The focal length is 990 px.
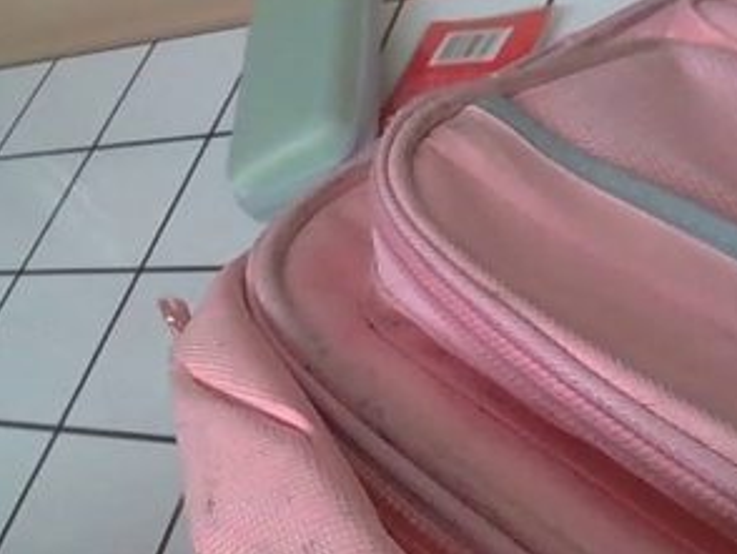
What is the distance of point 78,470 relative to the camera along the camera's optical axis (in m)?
0.48

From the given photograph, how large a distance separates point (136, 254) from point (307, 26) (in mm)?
157

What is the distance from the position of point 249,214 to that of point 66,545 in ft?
0.59

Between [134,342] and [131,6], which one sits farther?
[131,6]

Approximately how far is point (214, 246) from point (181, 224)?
37 millimetres

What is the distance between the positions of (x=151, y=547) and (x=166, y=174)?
0.25 meters

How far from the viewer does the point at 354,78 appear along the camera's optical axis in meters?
0.50

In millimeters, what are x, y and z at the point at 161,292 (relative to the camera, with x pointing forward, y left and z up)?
(535, 109, -9)

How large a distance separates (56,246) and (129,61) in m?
0.17

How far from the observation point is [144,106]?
0.67 m

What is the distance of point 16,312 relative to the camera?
58.6cm

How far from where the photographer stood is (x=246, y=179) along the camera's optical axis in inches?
19.33

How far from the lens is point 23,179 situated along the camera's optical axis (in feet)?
2.22

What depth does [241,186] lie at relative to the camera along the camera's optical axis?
0.49 meters

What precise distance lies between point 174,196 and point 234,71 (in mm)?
103

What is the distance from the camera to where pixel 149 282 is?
1.795 feet

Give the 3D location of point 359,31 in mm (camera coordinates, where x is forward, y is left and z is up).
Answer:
(522, 4, 125)

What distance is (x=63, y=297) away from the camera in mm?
573

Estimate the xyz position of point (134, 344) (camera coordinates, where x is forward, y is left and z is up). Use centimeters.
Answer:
(51.9, 12.1, -3.6)
